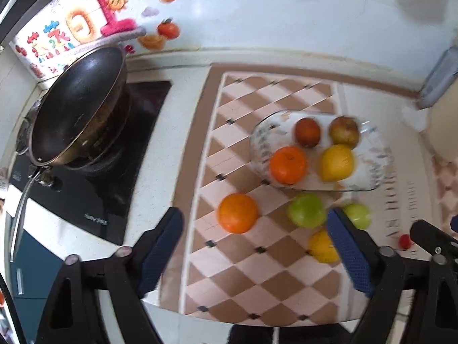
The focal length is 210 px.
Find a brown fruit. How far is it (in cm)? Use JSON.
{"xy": [344, 131], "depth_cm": 33.6}
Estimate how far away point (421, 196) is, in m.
0.34
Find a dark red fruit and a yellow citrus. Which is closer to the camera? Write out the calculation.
Dark red fruit: at (307, 132), depth ≈ 34.2 cm
Yellow citrus: at (337, 163), depth ≈ 31.1 cm
Depths: 31.1 < 34.2
Closer: yellow citrus
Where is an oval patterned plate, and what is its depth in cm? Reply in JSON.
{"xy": [377, 172], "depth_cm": 34.7}
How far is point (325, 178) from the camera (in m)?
0.34
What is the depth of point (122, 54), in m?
0.31
